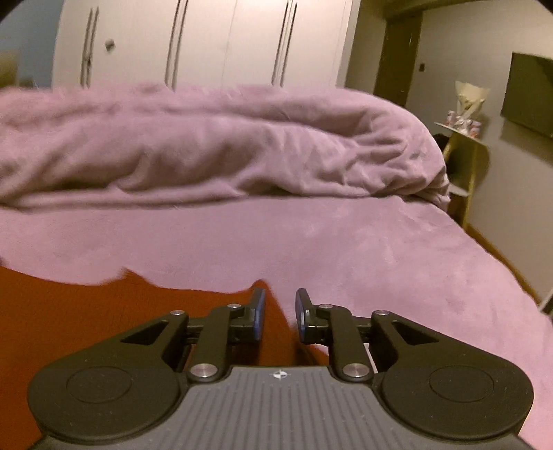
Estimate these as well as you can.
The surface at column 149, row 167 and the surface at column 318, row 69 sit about 1767 mm from each other.
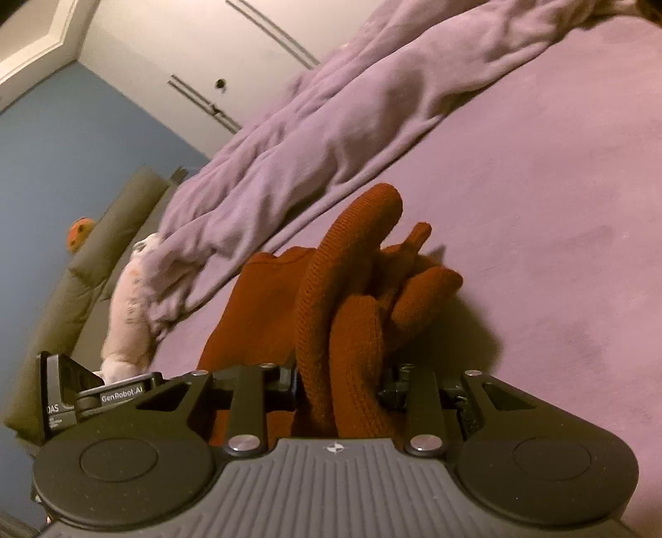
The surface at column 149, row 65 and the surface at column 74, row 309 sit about 1874 mm from each other.
